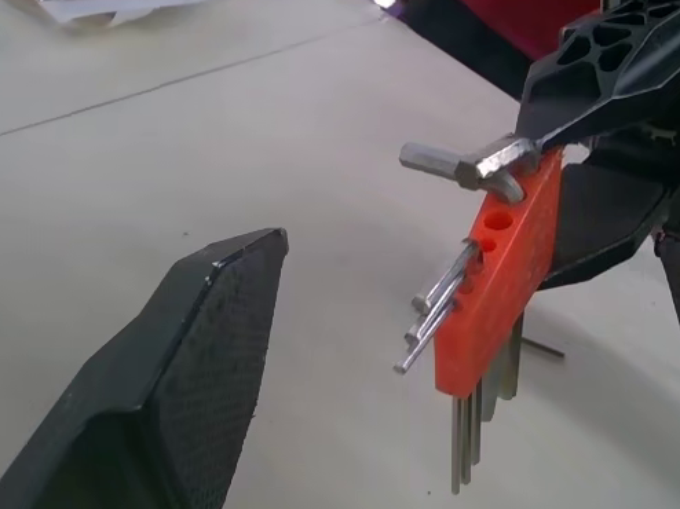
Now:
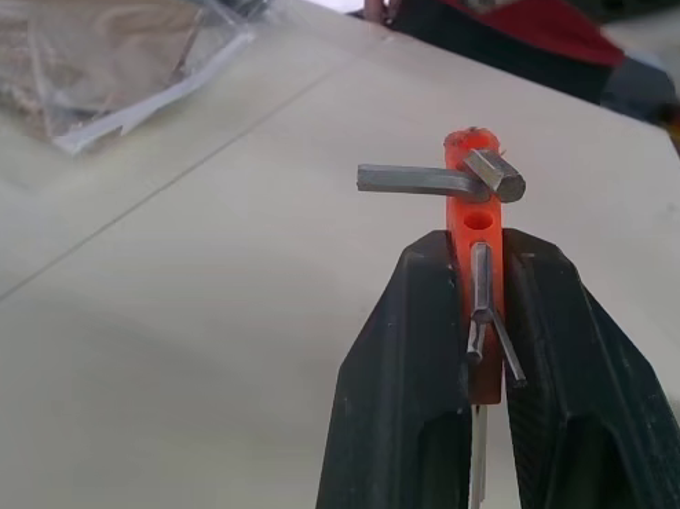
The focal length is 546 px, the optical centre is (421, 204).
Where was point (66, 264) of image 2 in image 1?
[31, 136]
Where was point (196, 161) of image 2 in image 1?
[184, 74]
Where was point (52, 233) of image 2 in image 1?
[19, 101]
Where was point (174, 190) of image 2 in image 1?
[157, 95]
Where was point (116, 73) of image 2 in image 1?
out of view
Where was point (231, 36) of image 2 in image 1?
out of view
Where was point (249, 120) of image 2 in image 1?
[242, 52]
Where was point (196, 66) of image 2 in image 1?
out of view
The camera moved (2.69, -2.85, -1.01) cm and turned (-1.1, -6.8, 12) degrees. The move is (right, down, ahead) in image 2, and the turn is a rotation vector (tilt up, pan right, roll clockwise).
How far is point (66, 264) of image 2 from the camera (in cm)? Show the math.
In image 1: (31, 136)
Lens distortion: small
With the camera's turn undone = (31, 136) rotated by (1.1, 6.8, -12) degrees = (115, 201)
Shift in y = 201 − 264 = -63 px
Pixels from centre = 201 − 204 = -3 px
Depth = (focal length × move down − pixels from centre × move ahead) / shift = (546 × (-2.85) − (-3) × (-1.01)) / (-63) = (-1556.1 − 3.03) / (-63) = -1559.13 / (-63) = 24.7 cm
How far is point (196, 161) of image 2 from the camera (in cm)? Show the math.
In image 1: (184, 74)
Lens distortion: small
With the camera's turn undone = (184, 74) rotated by (1.1, 6.8, -12) degrees = (235, 113)
Shift in y = 113 − 161 = -48 px
Pixels from centre = 113 − 204 = -91 px
Depth = (focal length × move down − pixels from centre × move ahead) / shift = (546 × (-2.85) − (-91) × (-1.01)) / (-48) = (-1556.1 − 91.91) / (-48) = -1648.01 / (-48) = 34.3 cm
